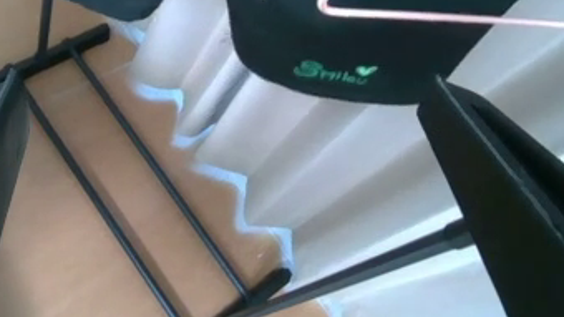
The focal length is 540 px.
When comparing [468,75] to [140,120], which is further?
[140,120]

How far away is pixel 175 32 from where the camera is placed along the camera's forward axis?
45.01 inches

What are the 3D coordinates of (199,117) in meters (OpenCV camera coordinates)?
(-0.190, -0.094, 1.213)

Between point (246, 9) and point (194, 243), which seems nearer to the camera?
point (246, 9)

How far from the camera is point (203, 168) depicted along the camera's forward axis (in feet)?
4.364

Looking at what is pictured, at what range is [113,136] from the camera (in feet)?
4.137

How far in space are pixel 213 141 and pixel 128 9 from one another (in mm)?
653

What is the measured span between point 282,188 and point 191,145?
0.318 meters

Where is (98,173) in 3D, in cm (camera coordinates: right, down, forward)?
(-43.1, 3.8, 120.9)

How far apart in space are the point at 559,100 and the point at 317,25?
0.301 m

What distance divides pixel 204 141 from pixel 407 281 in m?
0.527

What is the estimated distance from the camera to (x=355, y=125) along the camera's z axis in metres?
0.888

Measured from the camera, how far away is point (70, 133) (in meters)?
1.214

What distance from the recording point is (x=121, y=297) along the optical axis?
1123 mm

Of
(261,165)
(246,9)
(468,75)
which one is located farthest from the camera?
(261,165)

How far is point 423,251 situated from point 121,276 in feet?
2.482

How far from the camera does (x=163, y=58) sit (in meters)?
1.231

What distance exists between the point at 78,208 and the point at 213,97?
15.50 inches

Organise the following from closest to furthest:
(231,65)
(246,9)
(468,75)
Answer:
(246,9), (468,75), (231,65)

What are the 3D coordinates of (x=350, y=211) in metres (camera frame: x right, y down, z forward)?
(0.127, 0.102, 1.084)

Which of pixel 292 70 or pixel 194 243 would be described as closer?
pixel 292 70

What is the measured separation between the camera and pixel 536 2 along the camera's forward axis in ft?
2.045

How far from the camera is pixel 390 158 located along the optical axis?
0.961 meters
